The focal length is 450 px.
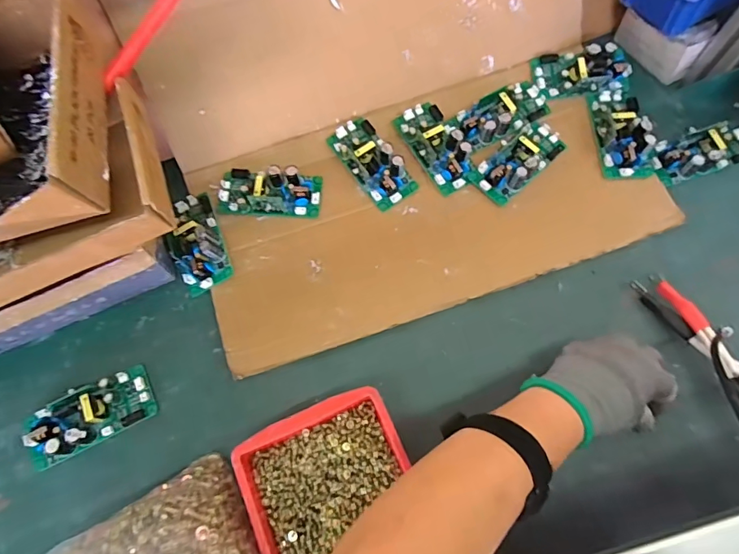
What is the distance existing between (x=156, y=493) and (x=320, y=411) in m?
0.15

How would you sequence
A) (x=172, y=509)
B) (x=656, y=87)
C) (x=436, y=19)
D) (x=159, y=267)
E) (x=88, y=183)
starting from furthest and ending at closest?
(x=656, y=87) → (x=436, y=19) → (x=159, y=267) → (x=172, y=509) → (x=88, y=183)

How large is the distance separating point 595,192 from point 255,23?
42.0cm

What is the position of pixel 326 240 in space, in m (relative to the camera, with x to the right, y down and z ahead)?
(-0.049, -0.041, 0.505)

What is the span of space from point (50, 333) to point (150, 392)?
0.13m

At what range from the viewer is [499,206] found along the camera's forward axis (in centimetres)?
51.3

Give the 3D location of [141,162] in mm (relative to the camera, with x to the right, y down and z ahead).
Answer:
(-175, -88, 343)

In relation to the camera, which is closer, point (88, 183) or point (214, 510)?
point (88, 183)

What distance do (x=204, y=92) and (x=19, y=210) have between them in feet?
0.89

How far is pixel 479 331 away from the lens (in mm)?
468

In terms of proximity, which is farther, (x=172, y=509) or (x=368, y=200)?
(x=368, y=200)

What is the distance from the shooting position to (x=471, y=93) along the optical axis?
563 millimetres

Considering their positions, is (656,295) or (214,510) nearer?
(214,510)

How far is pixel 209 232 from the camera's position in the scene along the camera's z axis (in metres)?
0.48

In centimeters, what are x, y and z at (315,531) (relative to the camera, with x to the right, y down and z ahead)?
(-4.4, 20.8, 36.9)

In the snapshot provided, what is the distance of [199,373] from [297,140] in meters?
0.29

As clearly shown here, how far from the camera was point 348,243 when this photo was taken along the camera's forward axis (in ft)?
1.65

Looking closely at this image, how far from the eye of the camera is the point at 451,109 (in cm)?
56.5

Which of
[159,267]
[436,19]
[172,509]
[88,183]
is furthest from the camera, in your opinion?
[436,19]

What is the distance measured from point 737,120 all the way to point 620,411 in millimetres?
422

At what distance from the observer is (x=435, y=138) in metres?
0.52

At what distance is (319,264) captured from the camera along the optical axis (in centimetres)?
49.2

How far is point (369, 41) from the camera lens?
0.52 meters
